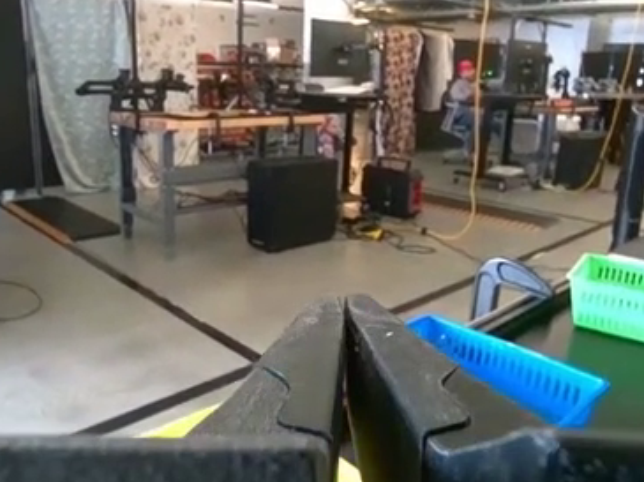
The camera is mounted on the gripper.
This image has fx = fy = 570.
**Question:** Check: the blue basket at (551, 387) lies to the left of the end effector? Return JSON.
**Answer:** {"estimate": false}

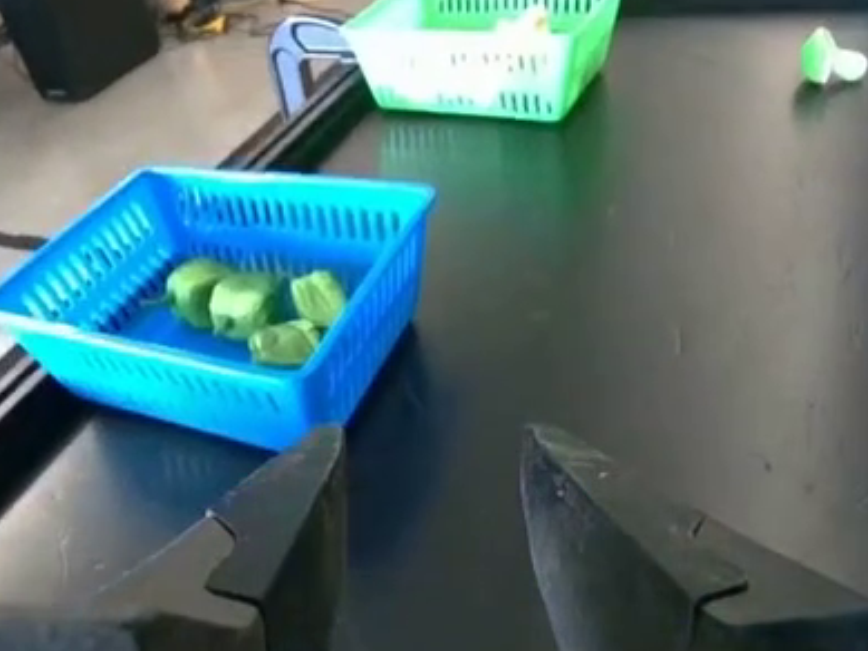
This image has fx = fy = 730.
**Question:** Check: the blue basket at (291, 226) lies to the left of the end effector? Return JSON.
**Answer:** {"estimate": true}

